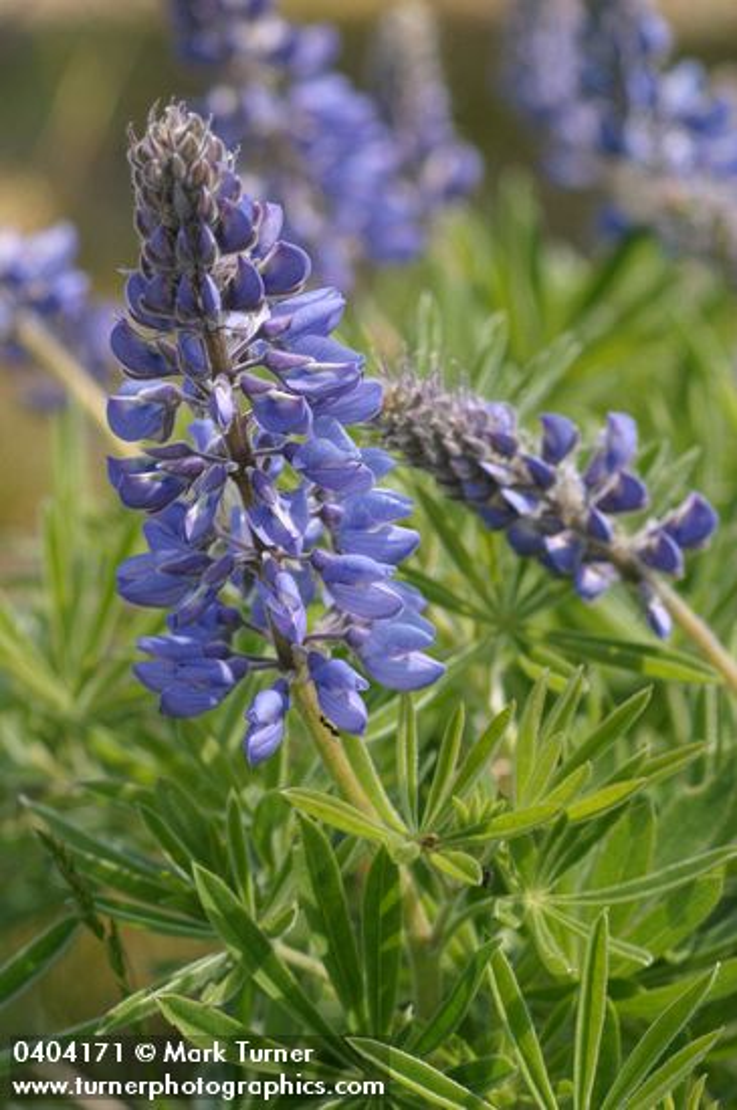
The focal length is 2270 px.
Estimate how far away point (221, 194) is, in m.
0.387
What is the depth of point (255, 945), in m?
0.419
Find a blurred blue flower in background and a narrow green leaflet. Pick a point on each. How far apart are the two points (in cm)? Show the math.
Blurred blue flower in background: pixel (546, 489), depth ≈ 45.7 cm
Narrow green leaflet: pixel (332, 915), depth ≈ 41.9 cm
Offset across the image ≈ 9.0 cm
Depth offset = 45.7 - 41.9 = 3.8 cm
Total distance = √(offset across the image² + depth offset²) = √(9.0² + 3.8²) = 9.8 cm
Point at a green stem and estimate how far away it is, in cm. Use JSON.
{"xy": [364, 804], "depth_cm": 41.3}
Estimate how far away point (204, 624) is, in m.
0.416
